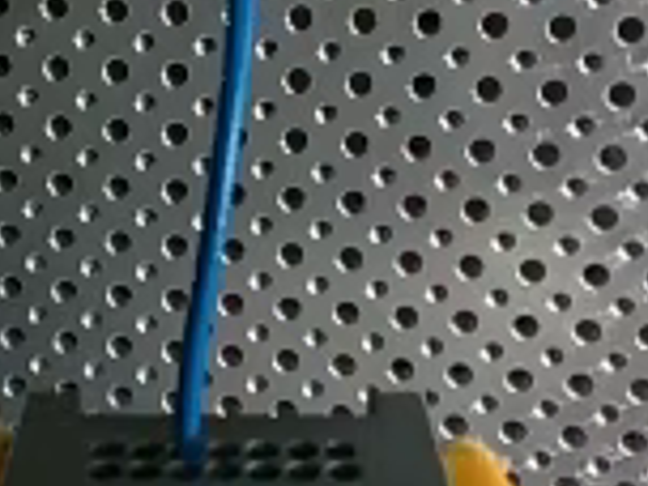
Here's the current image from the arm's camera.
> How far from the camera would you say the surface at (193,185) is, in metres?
0.431 m, roughly.
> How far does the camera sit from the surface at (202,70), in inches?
16.4 in.
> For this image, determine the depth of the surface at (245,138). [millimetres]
It's 425 mm away.
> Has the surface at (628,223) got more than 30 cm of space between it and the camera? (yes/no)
yes
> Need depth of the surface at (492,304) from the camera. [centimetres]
Close to 43.8 cm.
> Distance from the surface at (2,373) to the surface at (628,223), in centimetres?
Approximately 22.5 cm.
